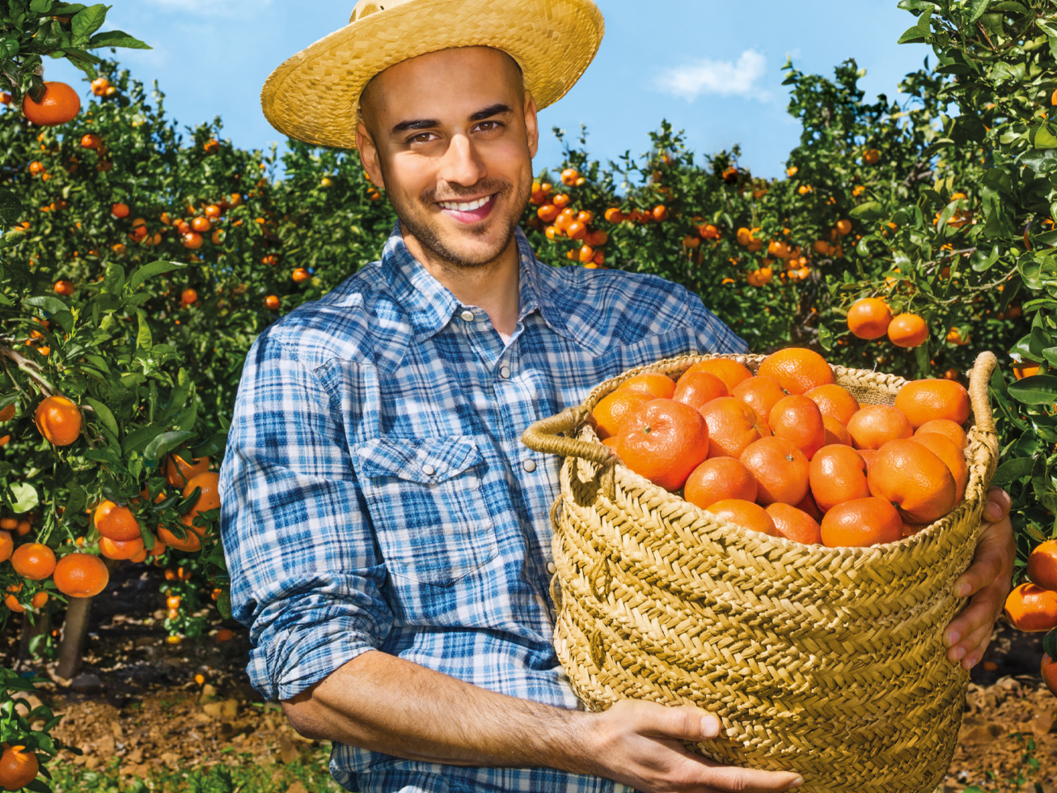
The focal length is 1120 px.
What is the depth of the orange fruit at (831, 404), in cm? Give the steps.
Edge pixels: (805, 392), (848, 424)
True size ≈ 10.7 cm
Apparent size = √((848 − 805)² + (424 − 392)²) = 54 px
Depth = focal length × true size / apparent size = 1120 × 10.7 / 54 = 221.9 cm
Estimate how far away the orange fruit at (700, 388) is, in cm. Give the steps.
Edge pixels: (673, 394), (728, 393)
True size ≈ 10.6 cm
Apparent size = √((728 − 673)² + (394 − 393)²) = 55 px
Depth = focal length × true size / apparent size = 1120 × 10.6 / 55 = 215.9 cm
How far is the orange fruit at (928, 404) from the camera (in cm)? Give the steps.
Edge pixels: (895, 406), (969, 397)
True size ≈ 14.8 cm
Apparent size = √((969 − 895)² + (406 − 397)²) = 75 px
Depth = focal length × true size / apparent size = 1120 × 14.8 / 75 = 221.0 cm
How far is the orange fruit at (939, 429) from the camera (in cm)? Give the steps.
Edge pixels: (916, 429), (966, 445)
True size ≈ 9.6 cm
Apparent size = √((966 − 916)² + (445 − 429)²) = 52 px
Depth = focal length × true size / apparent size = 1120 × 9.6 / 52 = 206.8 cm
